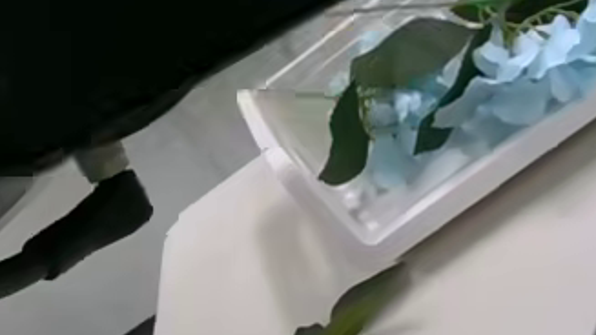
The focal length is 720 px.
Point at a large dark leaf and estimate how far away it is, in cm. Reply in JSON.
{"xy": [412, 51], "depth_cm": 58.9}
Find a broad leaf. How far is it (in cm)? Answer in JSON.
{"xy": [350, 144], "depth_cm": 59.5}
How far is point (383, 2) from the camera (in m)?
0.678
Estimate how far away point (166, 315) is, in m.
0.729
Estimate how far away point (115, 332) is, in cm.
263.2
